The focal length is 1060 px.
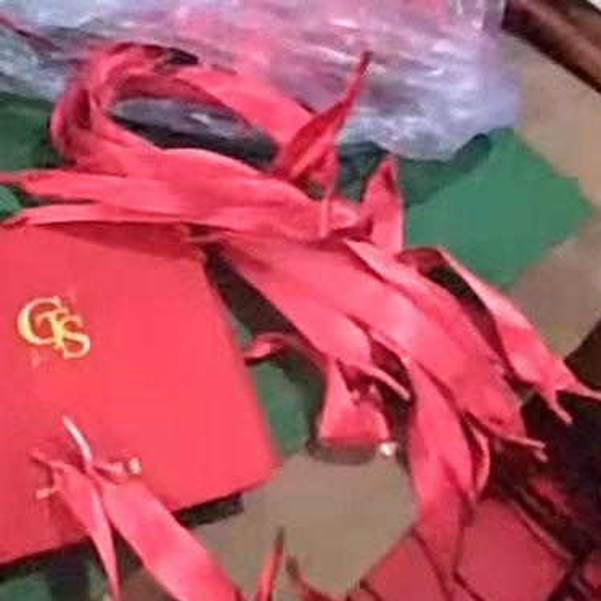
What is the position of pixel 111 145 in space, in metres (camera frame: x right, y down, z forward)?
(-0.087, -0.071, 0.478)

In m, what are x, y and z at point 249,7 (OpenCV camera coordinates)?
(-0.021, -0.124, 0.443)

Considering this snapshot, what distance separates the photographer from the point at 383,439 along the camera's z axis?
1.516ft

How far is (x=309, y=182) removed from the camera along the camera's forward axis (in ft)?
1.58

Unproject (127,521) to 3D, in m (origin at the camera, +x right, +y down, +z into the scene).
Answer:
(-0.068, 0.085, 0.414)

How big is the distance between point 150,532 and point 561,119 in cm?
30.5

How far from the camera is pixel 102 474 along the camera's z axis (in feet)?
1.37

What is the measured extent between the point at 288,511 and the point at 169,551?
0.823ft

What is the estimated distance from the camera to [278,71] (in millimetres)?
494

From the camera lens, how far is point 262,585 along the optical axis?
40.4 cm

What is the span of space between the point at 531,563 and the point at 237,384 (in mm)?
338

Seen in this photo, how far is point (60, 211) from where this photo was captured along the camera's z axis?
476 millimetres

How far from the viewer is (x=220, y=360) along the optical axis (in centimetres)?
45.3

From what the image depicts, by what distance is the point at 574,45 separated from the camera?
0.56 m

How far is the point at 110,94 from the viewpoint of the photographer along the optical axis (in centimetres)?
48.4
